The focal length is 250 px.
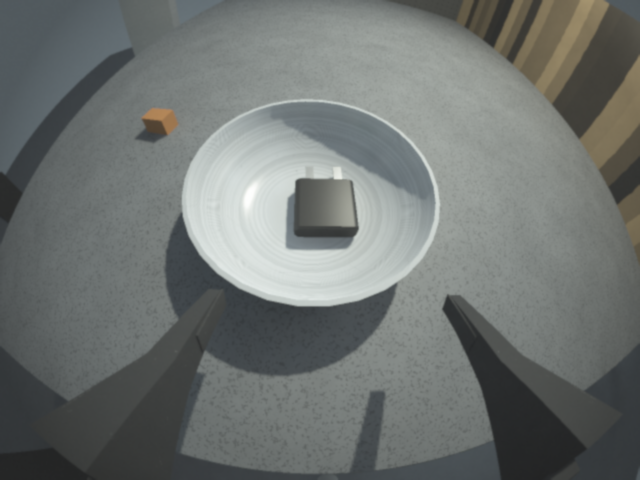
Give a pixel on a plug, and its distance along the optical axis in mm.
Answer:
(325, 206), 171 mm

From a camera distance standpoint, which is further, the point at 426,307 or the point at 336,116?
the point at 336,116

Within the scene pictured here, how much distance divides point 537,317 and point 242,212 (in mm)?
275

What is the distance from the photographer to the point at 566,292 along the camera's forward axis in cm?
17.3

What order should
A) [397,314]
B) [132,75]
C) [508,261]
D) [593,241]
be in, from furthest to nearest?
[132,75], [593,241], [508,261], [397,314]

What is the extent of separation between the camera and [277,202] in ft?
0.620

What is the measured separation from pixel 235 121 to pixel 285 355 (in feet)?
0.564

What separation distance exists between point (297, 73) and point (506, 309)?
37.5cm

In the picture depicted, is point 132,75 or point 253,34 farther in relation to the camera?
point 253,34

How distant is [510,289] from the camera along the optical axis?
0.172m

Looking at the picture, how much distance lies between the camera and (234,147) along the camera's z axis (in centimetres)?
18.0

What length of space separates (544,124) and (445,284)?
1.720ft

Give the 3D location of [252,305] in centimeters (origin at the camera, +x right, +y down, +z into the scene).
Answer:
(-4.4, 4.3, 15.6)

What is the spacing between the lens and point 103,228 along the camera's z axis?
171 mm

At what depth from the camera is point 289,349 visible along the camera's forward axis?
0.145 meters

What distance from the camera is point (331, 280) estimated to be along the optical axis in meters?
0.151

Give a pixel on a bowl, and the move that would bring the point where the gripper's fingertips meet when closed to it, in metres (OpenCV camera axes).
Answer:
[260, 194], offset (-0.055, -0.064, 0.084)

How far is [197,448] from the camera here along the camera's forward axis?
107 millimetres

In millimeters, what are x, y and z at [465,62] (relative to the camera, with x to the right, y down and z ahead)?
(357, -436, 429)

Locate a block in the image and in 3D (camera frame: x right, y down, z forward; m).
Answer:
(160, 121), at (-0.172, -0.128, 0.209)
